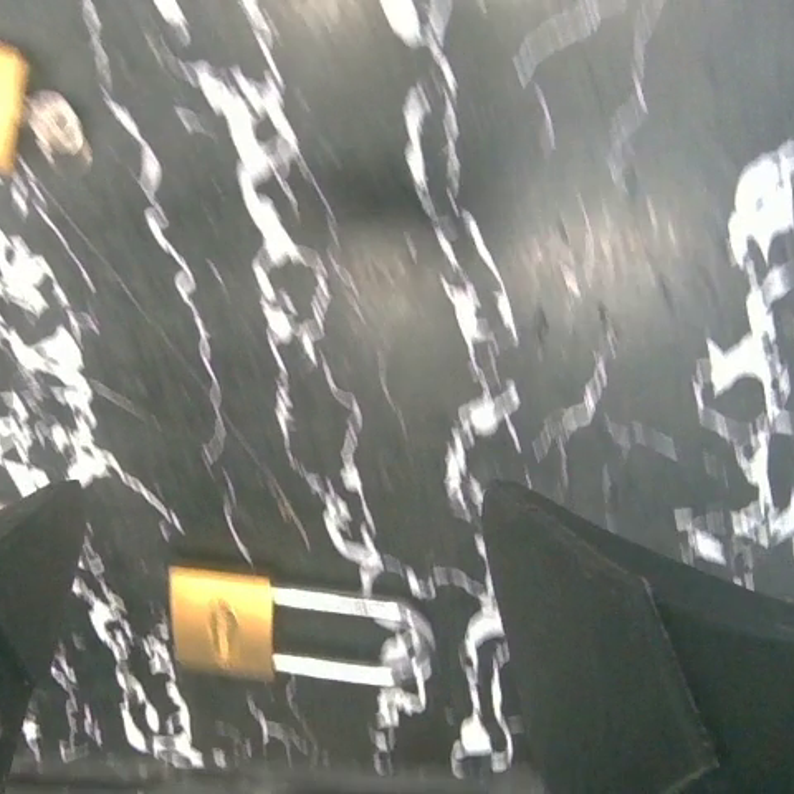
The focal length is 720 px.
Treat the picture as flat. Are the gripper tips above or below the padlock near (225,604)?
above
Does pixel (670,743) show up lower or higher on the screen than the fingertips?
lower
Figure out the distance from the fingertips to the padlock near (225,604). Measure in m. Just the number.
0.172
